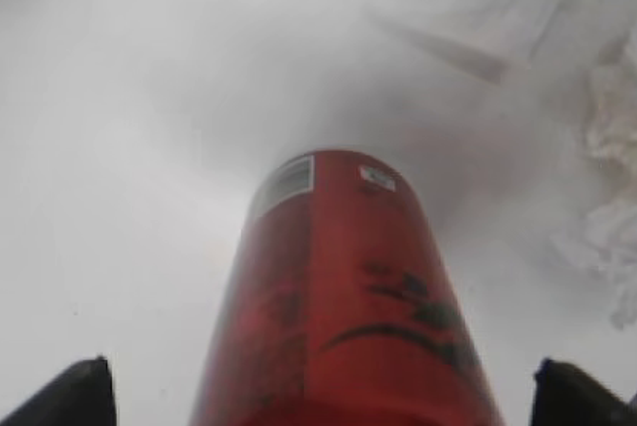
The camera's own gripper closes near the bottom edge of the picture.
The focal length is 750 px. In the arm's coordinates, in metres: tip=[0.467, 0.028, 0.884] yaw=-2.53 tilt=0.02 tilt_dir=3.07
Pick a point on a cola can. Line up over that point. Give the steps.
Cola can: at (343, 351)
Spot straight below the gripper: (322, 424)
Error right in the image ≈ 0.003 m
Error up in the image ≈ 0.016 m
Image right, in the arm's axes = (cos(yaw), sin(yaw)) = (cos(-2.53), sin(-2.53)) = (-0.819, -0.574)
Image up, in the arm's axes = (-sin(yaw), cos(yaw)) = (0.574, -0.819)
Move = error right × image right + error up × image up = 0.003 × (-0.819, -0.574) + 0.016 × (0.574, -0.819) = (0.007, -0.015) m
New position = tip + move = (0.467, 0.028) + (0.007, -0.015) = (0.474, 0.013) m
Distance to move = √(0.007² + (-0.015)²) = 0.017 m
Lined up before the move (within 0.02 m)? 0.017 < 0.02, so yes
